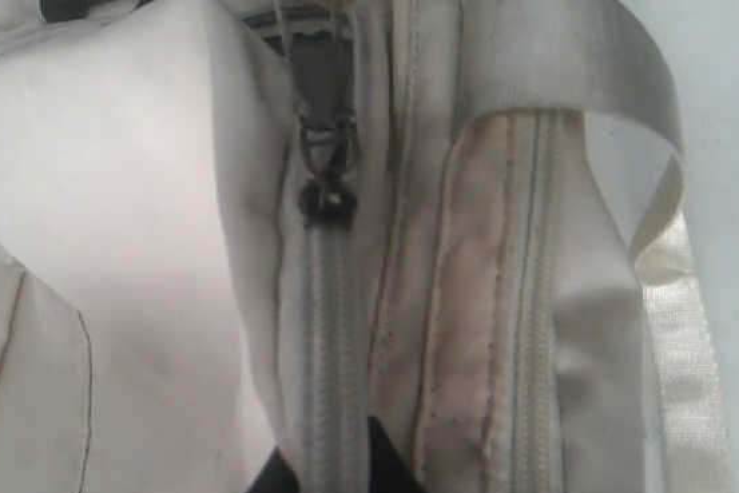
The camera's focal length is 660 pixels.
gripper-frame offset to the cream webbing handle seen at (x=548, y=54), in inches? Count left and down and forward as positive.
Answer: (-1.9, -2.7, 2.3)
